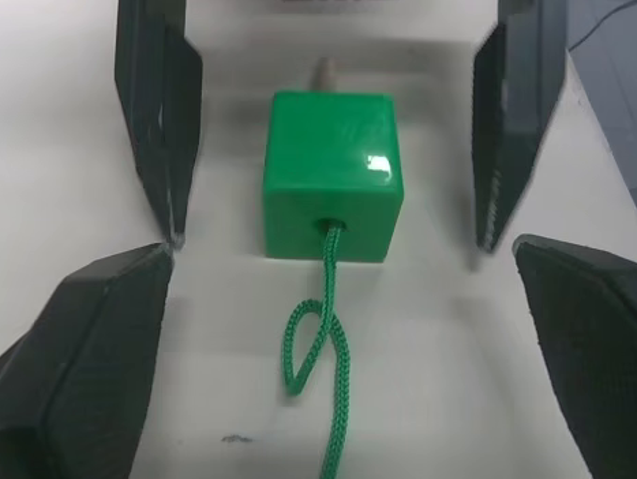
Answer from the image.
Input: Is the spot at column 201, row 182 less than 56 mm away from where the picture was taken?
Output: No
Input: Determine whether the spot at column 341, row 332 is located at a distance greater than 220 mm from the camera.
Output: No
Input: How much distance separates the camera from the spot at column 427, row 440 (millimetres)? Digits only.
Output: 107
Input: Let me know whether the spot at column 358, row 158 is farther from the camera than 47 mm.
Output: Yes
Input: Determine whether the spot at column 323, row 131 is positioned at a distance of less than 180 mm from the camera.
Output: Yes
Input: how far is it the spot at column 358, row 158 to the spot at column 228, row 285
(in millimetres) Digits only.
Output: 42
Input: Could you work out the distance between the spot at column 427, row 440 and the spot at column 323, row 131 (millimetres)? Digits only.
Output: 66
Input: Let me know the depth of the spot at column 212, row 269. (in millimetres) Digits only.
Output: 127
